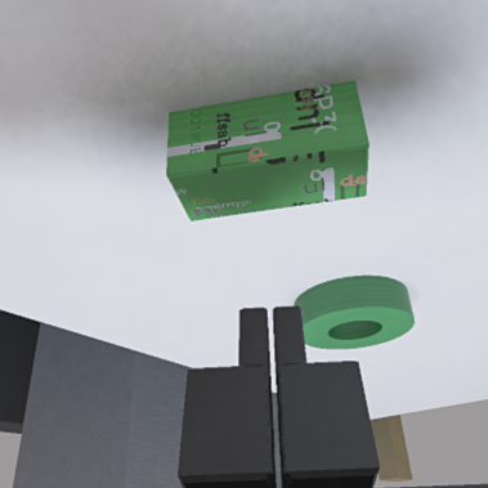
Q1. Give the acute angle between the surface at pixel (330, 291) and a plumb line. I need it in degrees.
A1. approximately 0°

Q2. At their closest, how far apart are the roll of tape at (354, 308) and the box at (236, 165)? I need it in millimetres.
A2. approximately 110 mm

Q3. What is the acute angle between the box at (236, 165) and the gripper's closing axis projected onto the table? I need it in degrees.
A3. approximately 7°

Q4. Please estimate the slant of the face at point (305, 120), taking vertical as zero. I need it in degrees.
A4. approximately 0°

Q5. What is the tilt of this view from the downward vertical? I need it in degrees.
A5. approximately 59°

